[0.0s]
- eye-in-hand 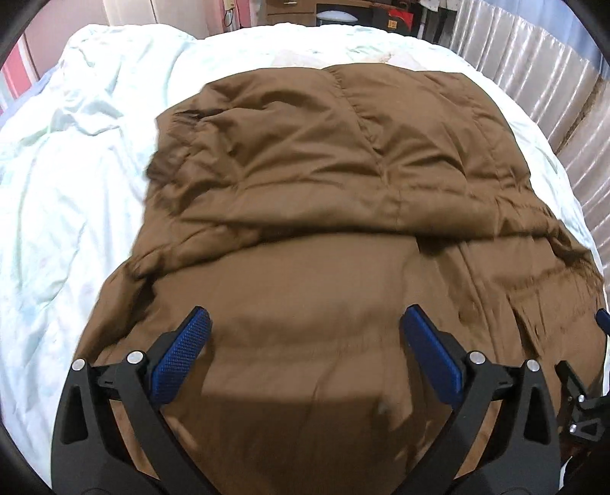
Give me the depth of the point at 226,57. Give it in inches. Around 14.9 inches
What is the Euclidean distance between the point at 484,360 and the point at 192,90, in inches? Around 19.9 inches
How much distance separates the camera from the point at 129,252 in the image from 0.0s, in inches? Around 7.8 inches
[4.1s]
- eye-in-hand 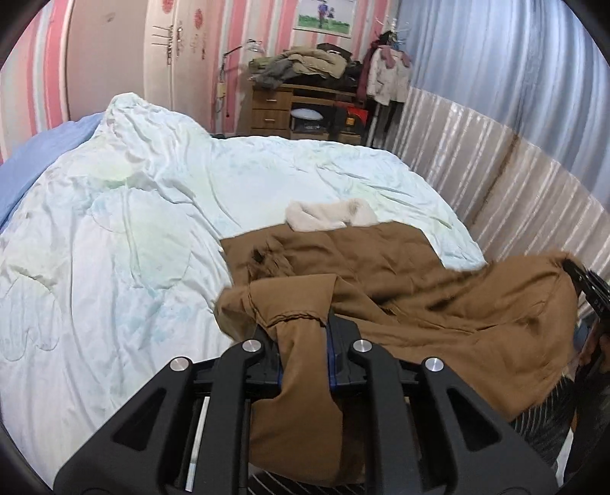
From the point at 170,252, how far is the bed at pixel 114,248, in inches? Around 6.3 inches
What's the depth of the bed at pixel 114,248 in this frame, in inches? Around 17.6 inches
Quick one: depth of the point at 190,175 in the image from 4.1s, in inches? Around 29.1 inches
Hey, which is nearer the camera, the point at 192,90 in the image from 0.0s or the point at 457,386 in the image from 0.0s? The point at 457,386 in the image from 0.0s
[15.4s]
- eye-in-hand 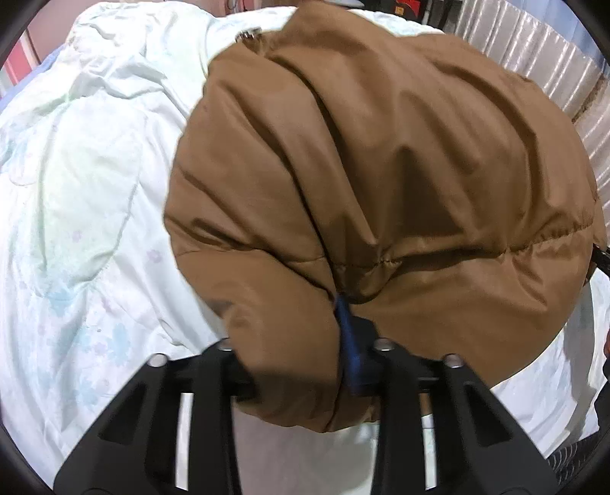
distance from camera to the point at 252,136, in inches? Around 3.2 inches
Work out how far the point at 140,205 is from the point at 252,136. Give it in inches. Around 6.4 inches
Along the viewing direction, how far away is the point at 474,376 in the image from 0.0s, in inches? Around 2.0 inches
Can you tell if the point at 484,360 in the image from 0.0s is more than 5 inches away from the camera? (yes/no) No
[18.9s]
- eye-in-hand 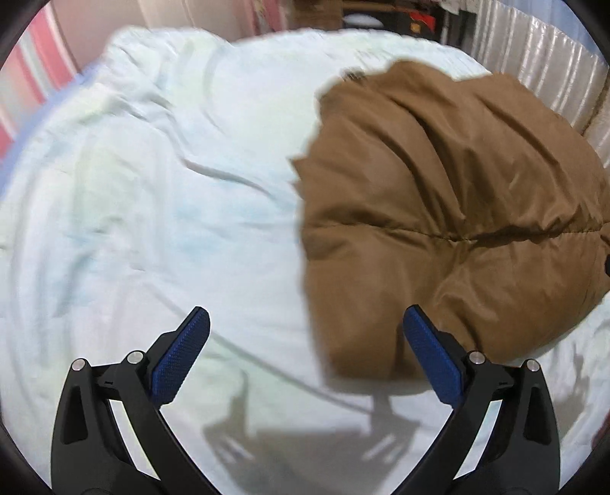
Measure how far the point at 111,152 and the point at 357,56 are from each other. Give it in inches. Around 27.0 inches
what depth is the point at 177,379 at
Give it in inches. Around 2.9 inches
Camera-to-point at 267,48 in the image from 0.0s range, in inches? Around 15.3 inches
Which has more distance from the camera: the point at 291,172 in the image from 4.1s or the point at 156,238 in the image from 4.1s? The point at 291,172 in the image from 4.1s
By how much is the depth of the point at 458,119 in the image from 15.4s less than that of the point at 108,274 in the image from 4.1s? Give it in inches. 12.3 inches
